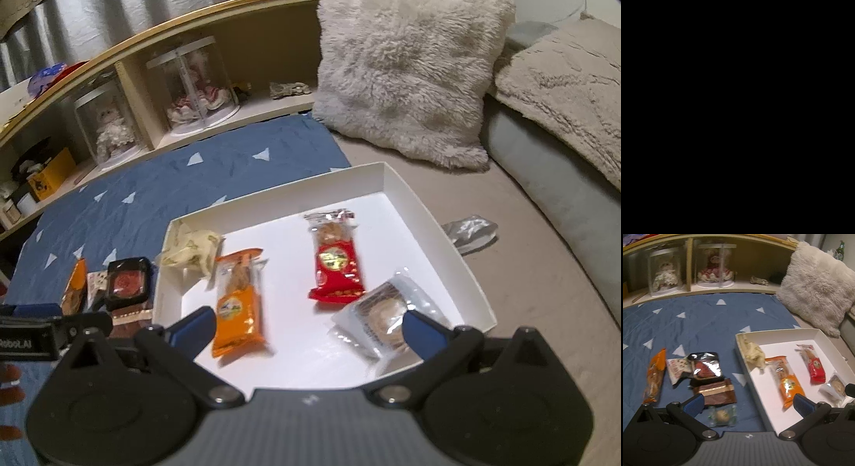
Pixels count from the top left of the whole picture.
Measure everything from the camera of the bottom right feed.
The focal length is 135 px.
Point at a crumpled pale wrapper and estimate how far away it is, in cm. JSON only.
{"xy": [754, 354], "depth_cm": 30.2}
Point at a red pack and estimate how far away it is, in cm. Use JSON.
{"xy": [814, 364], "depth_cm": 34.1}
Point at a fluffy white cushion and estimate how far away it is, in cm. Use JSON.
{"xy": [819, 286], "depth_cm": 42.0}
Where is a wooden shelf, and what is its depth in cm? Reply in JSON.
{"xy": [713, 290], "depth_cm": 51.2}
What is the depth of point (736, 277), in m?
0.667
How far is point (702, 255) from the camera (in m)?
0.442
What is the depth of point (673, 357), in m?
0.303
